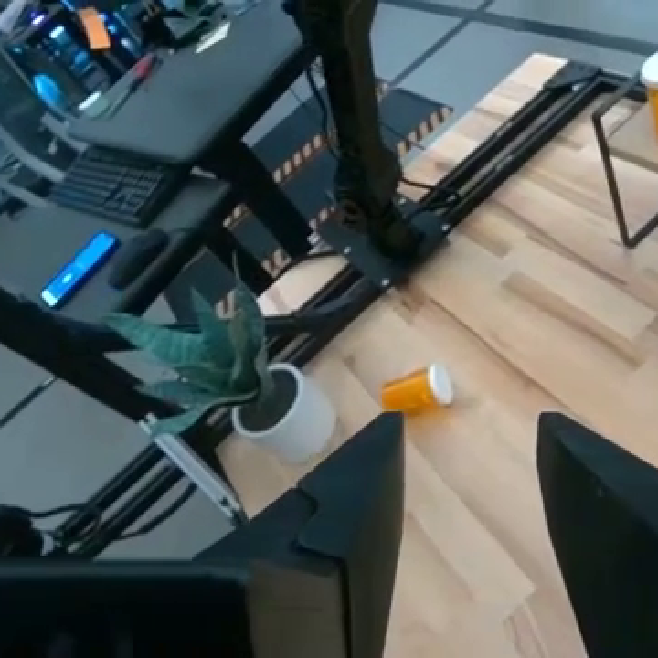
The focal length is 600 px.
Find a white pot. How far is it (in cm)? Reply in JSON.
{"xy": [298, 437], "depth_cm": 66.3}
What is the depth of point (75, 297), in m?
1.04
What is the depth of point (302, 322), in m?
0.75
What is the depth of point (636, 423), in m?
0.55
